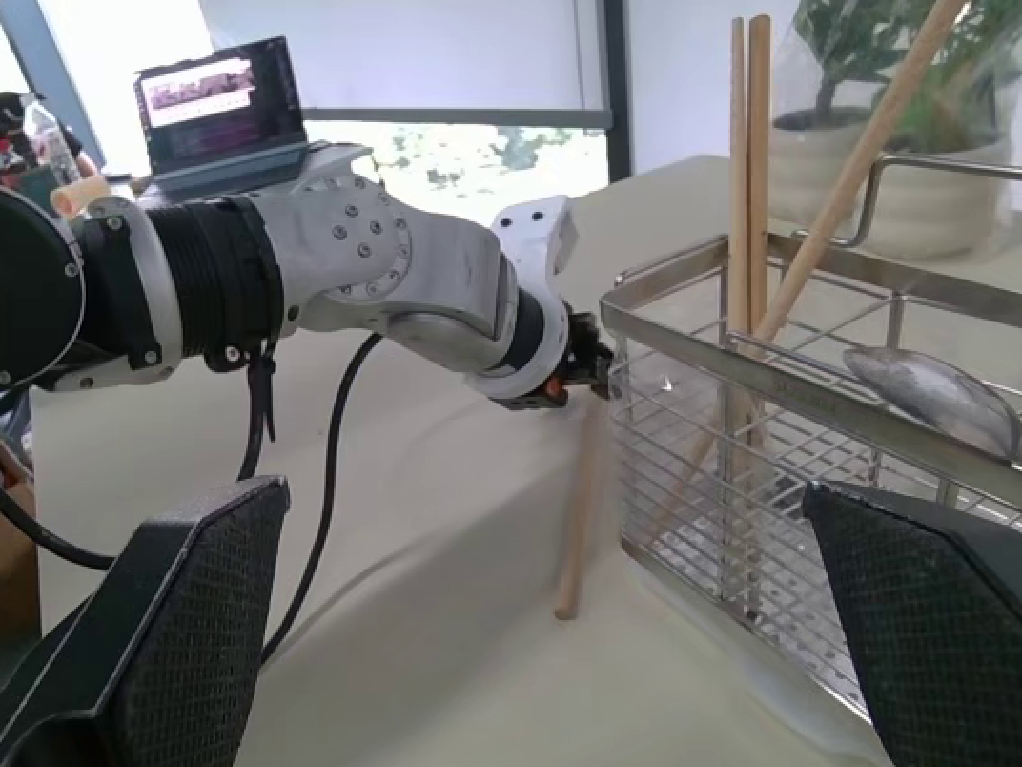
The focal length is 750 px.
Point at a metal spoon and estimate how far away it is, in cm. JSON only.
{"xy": [935, 393], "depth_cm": 18.6}
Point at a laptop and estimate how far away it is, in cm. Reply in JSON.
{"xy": [220, 98], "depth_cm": 134.8}
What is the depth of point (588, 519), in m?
0.387
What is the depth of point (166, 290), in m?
0.258
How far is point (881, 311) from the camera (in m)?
0.290
